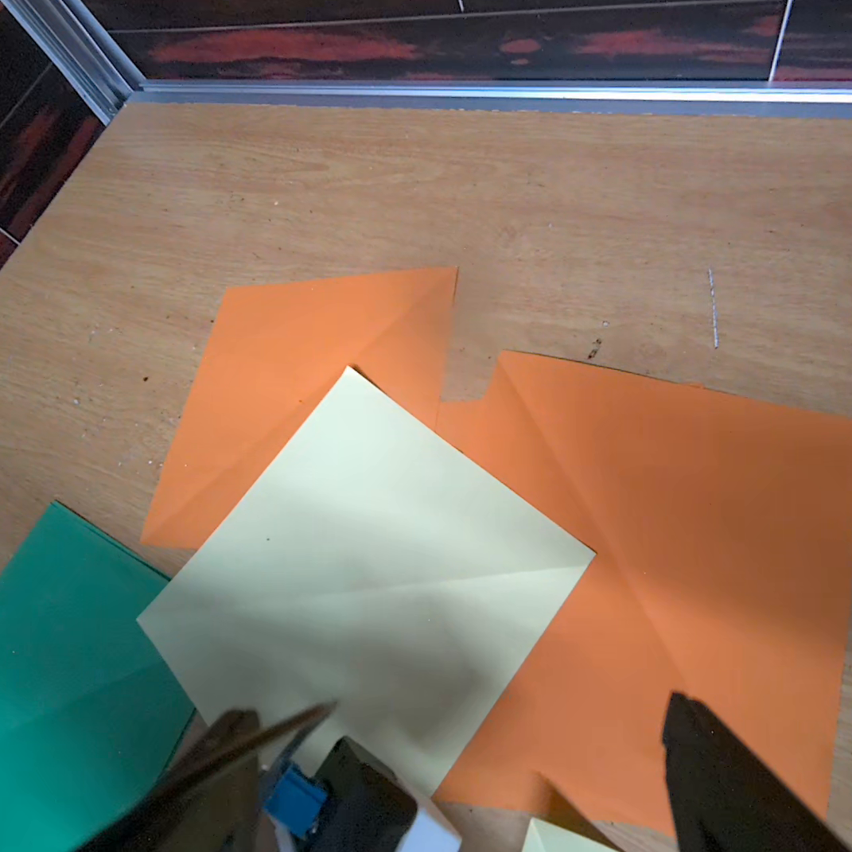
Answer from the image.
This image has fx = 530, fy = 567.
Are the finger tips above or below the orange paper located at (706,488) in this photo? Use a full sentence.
The finger tips appear below the orange paper located at (706,488) in the photo.

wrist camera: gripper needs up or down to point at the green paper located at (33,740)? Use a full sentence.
In image space, the end effector points at the green paper located at (33,740) after moving down.

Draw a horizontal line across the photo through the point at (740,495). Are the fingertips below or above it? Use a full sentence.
In the photo, the fingertips are below the point at (740,495).

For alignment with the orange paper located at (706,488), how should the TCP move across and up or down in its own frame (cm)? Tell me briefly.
It's 12.6 cm to the right and 5.4 cm down.

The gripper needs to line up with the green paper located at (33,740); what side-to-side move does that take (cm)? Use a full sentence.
The left-right offset of the green paper located at (33,740) with respect to the end effector is 24.0 cm to the left.

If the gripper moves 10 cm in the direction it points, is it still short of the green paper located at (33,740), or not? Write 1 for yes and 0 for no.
1

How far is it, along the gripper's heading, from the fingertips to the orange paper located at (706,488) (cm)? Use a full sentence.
Depth-wise, along the approach, the orange paper located at (706,488) lies in front of the fingers by 16.3 cm.

